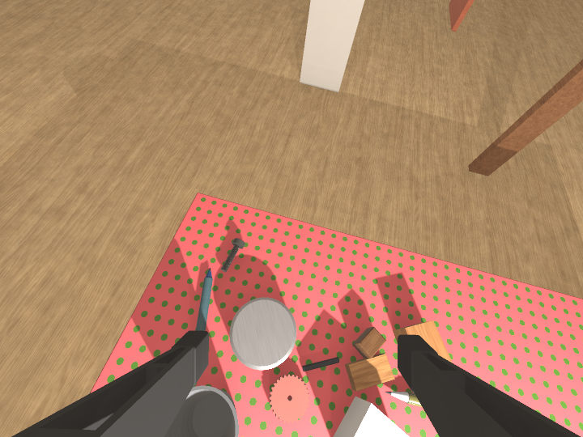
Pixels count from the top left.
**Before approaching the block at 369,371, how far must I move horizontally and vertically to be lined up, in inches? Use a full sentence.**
To aim the arm at the block at 369,371, jog it 3.4 inches right and 5.5 inches down.

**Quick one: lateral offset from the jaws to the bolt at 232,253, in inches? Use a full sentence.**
The sideways correction needed to align the end effector with the bolt at 232,253 is 4.1 inches left.

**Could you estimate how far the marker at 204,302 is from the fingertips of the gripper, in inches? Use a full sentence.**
The marker at 204,302 lies roughly 11.1 inches from the fingertips.

